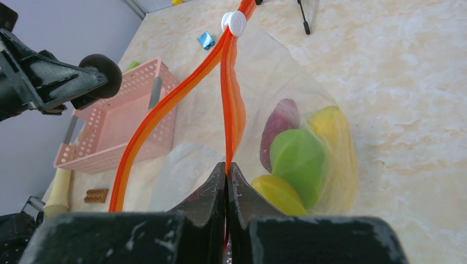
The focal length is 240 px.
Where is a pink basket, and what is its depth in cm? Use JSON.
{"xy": [114, 115], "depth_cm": 65.8}
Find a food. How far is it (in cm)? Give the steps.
Pixel: (299, 159)
Edge pixels: (276, 136), (321, 183)
Size in pixels = √((321 − 276)² + (183 − 136)²) = 65 px
Physical size ≈ 5.9 cm
Depth = focal length × physical size / size in pixels = 240 × 5.9 / 65 = 21.8 cm
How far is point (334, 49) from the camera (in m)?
0.409
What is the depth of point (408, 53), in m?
0.343
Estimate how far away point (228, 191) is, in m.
0.101
